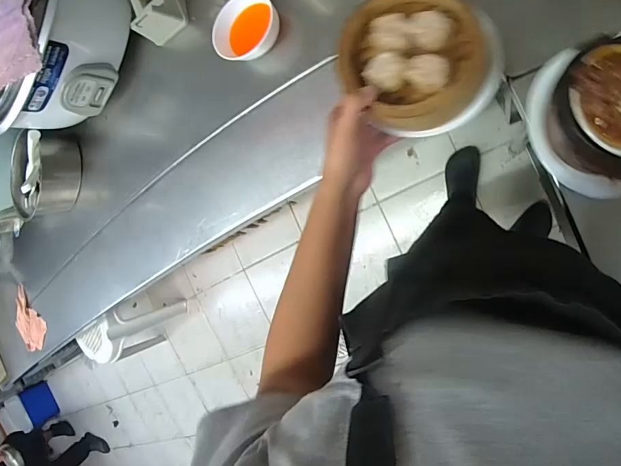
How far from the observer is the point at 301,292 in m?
0.434

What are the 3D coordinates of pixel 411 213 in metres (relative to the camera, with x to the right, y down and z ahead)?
(0.325, -0.064, 1.335)

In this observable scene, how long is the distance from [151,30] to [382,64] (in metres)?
0.465

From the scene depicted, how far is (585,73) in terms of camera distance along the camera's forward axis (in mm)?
305

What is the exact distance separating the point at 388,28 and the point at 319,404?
0.381m

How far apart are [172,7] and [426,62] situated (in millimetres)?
479

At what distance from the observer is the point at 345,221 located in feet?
1.469

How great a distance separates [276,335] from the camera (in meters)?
0.437

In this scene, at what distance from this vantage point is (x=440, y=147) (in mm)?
1250

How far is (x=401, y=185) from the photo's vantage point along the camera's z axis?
1.326m

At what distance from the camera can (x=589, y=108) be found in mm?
315

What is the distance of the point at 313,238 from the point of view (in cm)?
44.2

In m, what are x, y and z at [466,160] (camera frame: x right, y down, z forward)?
(0.458, -0.217, 1.184)

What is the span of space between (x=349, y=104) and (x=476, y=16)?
173 mm

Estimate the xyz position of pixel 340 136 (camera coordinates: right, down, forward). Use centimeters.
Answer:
(2.9, -10.2, 44.1)

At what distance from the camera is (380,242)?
1.396 meters
